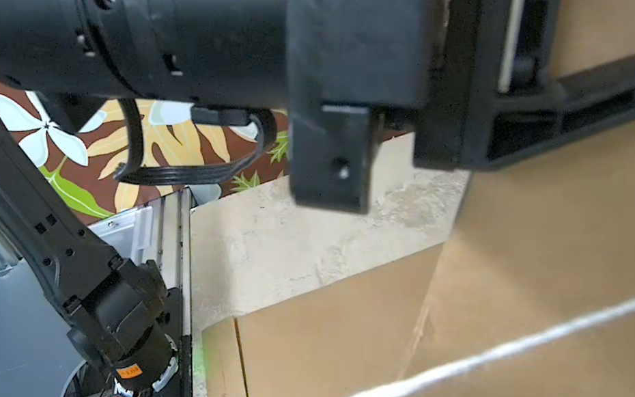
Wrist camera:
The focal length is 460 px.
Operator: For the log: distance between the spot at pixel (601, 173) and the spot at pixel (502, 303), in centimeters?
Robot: 4.0 cm.
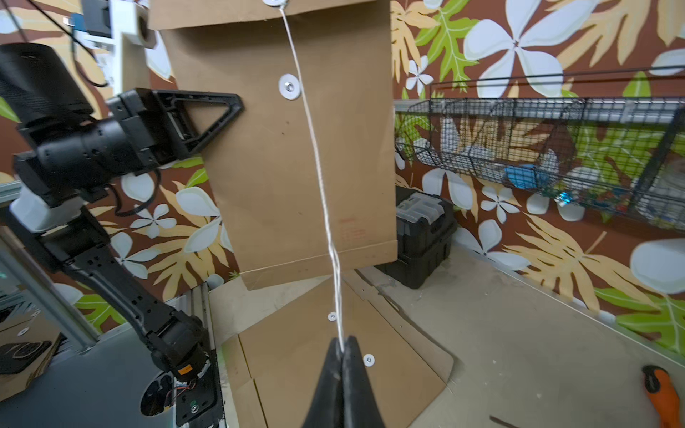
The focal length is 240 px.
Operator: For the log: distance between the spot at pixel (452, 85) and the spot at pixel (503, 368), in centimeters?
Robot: 60.6 cm.
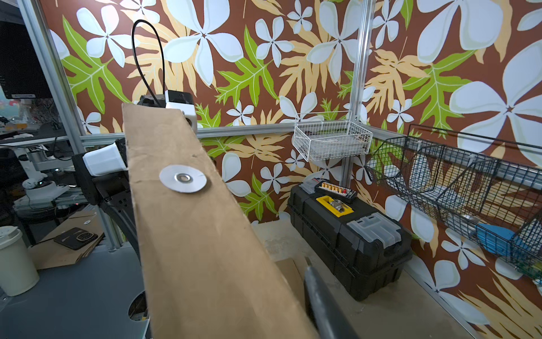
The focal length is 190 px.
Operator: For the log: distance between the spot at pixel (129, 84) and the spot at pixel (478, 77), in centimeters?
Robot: 94.3 cm.
